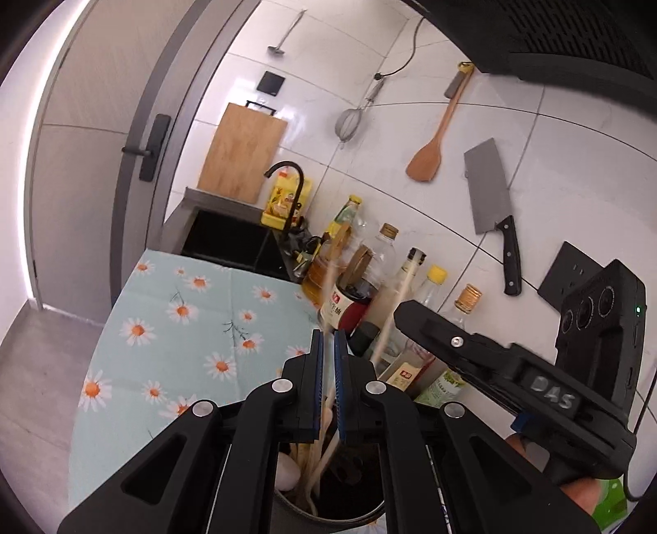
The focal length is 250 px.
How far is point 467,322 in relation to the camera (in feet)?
1.242

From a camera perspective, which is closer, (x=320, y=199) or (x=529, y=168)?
(x=529, y=168)

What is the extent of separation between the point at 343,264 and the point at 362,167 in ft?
1.300

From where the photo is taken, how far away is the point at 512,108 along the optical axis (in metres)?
0.326

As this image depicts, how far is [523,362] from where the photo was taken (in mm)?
78

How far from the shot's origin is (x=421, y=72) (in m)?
0.585

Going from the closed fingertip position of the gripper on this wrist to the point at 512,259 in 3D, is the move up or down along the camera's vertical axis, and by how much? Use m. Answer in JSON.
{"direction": "up", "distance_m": 0.058}

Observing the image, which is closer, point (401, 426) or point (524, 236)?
point (401, 426)

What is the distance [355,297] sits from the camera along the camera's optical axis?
518 millimetres

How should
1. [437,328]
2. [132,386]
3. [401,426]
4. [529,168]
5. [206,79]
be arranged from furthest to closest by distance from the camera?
1. [206,79]
2. [529,168]
3. [132,386]
4. [437,328]
5. [401,426]

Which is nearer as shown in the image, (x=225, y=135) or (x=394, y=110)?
(x=394, y=110)

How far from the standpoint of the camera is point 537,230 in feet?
0.955

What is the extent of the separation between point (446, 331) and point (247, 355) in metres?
0.352

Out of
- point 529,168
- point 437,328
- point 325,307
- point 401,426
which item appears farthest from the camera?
point 325,307

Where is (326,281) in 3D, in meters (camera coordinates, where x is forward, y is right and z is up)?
(0.603, -0.008, -0.017)

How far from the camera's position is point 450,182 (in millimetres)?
463

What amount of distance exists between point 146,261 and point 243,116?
26.06 inches

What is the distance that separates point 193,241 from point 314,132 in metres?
0.644

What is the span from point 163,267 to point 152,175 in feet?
2.025

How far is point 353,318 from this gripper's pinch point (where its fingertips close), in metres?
0.408

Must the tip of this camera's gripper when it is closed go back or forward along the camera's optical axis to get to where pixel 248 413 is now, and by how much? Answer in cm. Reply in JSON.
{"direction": "back", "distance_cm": 6.5}

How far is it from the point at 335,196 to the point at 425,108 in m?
0.455

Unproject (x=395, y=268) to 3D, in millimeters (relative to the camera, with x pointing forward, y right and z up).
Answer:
(521, 137, 15)

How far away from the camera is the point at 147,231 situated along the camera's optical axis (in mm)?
898

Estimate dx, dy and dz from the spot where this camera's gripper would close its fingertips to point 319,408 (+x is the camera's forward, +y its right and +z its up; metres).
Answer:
(-0.055, -0.003, -0.009)

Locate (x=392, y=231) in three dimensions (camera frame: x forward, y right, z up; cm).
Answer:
(49.8, 12.6, 8.9)

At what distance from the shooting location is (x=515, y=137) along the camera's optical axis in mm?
326
